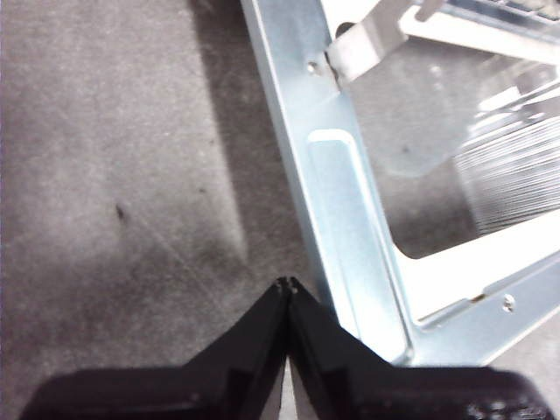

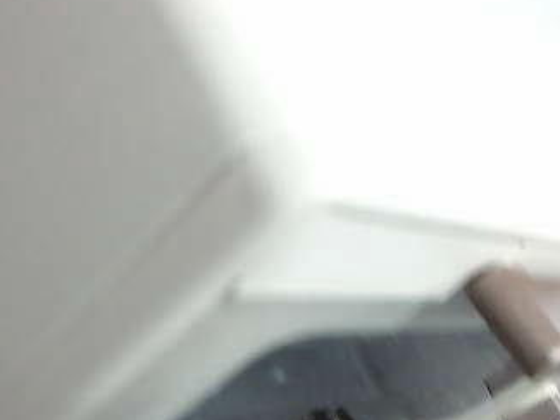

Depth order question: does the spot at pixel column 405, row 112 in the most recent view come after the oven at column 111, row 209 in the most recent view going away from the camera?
Yes.
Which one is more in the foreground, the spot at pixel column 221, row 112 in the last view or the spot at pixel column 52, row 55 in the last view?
spot at pixel column 221, row 112 in the last view
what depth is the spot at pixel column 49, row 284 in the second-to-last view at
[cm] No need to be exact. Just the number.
11
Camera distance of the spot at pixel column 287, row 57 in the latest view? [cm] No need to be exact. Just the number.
14
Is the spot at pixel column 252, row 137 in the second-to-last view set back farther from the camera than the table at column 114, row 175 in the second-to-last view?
Yes.
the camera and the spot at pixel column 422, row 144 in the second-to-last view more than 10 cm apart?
Yes.
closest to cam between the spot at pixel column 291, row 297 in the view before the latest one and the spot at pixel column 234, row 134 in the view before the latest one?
spot at pixel column 291, row 297 in the view before the latest one
